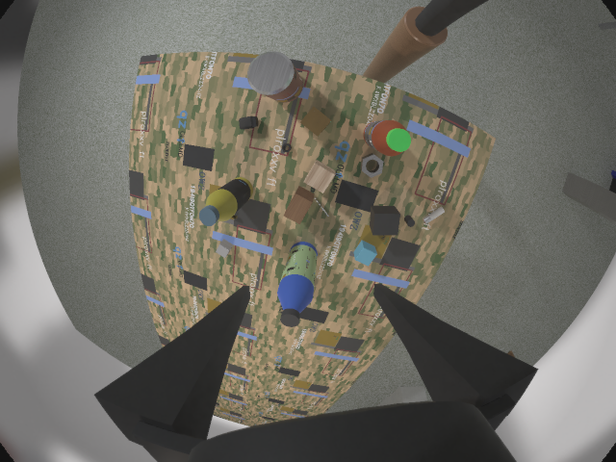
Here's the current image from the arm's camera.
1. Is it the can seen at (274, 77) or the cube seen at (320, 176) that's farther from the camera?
Of the can seen at (274, 77) and the cube seen at (320, 176), the camera is farther from the cube.
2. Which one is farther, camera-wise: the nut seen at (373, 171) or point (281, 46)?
Of the nut seen at (373, 171) and point (281, 46), the more distant from the viewpoint is point (281, 46).
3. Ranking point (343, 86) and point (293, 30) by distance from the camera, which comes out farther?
Given point (343, 86) and point (293, 30), the farther one from the lens is point (293, 30).
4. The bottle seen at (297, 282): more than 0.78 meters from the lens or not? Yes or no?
no
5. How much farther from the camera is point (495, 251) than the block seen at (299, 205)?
Relative to the block seen at (299, 205), point (495, 251) is further back by 0.958 meters.
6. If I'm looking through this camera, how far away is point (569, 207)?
Point (569, 207) sits 1.102 meters from the camera.
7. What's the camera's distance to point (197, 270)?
Relative to the camera, point (197, 270) sits at a depth of 0.574 meters.
